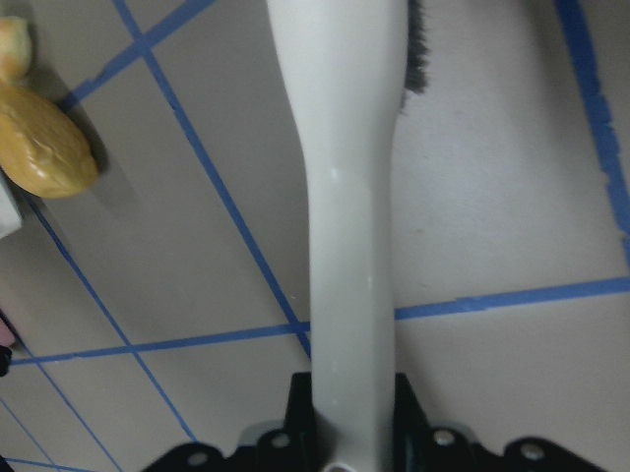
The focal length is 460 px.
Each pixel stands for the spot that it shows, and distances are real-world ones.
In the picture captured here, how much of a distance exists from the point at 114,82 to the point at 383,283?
29.6 centimetres

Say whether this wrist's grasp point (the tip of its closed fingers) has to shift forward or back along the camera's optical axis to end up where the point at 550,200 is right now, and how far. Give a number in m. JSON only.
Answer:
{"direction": "forward", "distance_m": 0.082}

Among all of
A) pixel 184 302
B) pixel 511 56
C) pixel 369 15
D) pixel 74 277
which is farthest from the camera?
pixel 74 277

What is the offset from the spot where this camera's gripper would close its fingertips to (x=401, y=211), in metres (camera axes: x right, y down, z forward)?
(0.040, -0.073, 0.124)

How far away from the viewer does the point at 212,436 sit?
0.521 meters

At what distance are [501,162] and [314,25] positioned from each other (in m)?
0.164

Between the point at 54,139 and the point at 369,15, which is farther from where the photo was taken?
the point at 54,139

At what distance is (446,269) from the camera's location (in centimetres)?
29.0

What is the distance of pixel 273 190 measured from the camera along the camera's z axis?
12.50 inches

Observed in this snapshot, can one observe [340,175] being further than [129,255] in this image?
No

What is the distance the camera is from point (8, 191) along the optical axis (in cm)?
45.0

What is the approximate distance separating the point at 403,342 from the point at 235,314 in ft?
0.489

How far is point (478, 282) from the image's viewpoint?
284mm

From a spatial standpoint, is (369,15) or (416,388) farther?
(416,388)

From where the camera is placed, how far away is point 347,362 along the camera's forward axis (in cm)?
11.9

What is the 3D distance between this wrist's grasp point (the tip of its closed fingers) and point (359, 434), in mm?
39

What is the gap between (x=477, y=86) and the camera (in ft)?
0.754

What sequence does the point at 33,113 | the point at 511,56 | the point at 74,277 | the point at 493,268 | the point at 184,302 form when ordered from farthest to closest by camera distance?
1. the point at 74,277
2. the point at 184,302
3. the point at 33,113
4. the point at 493,268
5. the point at 511,56

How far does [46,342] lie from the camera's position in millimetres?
595

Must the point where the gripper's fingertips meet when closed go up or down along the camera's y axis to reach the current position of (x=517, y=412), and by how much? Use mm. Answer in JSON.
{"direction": "down", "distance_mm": 66}

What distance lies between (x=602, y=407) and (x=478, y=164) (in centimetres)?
17.8

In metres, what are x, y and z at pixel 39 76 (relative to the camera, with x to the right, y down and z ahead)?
(-0.221, -0.128, 0.363)

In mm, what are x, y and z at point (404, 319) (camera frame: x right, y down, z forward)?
(61, 59, 323)

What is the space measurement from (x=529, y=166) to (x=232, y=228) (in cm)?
21.1

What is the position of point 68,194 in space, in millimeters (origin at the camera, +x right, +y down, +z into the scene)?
(-202, -34, 372)

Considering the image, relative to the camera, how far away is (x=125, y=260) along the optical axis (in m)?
0.432
